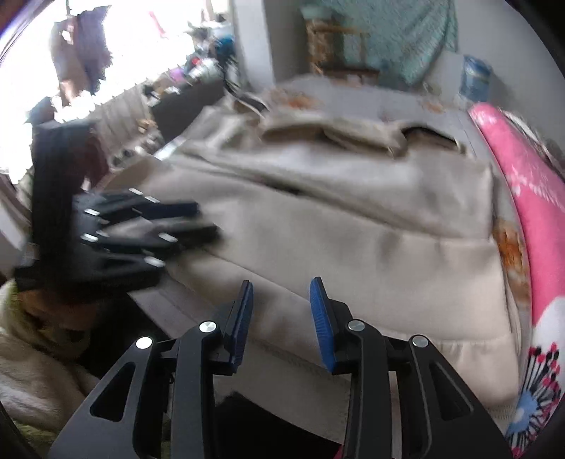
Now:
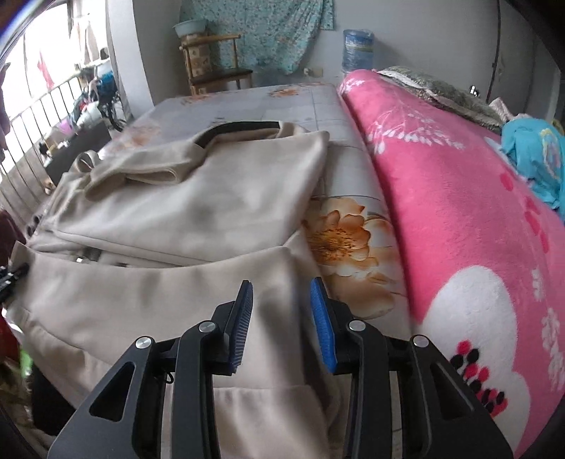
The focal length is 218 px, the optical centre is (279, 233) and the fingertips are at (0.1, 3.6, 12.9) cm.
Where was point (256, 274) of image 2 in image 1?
[484, 260]
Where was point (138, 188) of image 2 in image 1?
[334, 148]
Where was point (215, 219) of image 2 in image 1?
[439, 205]
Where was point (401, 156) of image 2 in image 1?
[531, 203]
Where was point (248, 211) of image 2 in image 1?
[461, 208]
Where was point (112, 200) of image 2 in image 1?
[303, 149]
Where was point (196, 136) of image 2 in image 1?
[399, 124]
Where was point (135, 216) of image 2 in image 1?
[354, 173]
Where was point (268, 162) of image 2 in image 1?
[460, 173]
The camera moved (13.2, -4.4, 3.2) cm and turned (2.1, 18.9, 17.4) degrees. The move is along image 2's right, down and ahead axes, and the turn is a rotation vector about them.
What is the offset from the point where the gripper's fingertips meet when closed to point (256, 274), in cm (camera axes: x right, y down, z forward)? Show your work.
Match in image 1: (484, 260)
Lens distortion: too large to triangulate
Depth by eye ≈ 13.7 cm
Right of the camera = (x - centre x) · depth / focal length = (256 - 279) · 13.7 / 218 = -1.4 cm
Down from the camera = (y - centre y) · depth / focal length = (274 - 233) · 13.7 / 218 = 2.6 cm
From the fingertips = (right, down, depth) - fingertips = (-1.4, 2.6, 13.7) - (0.1, 3.6, 12.9) = (-1.5, -1.0, 0.8) cm
Between the fingers? maybe
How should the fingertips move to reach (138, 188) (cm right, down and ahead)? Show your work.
Match in image 1: (334, 148)
Lens distortion: too large to triangulate
Depth by eye ≈ 22.6 cm
Right of the camera ≈ -17.7 cm
Down from the camera ≈ -5.5 cm
From the fingertips = (right, down, depth) - fingertips = (-17.7, -5.5, 22.6) - (0.1, 3.6, 12.9) = (-17.8, -9.1, 9.7) cm
Between the fingers? no
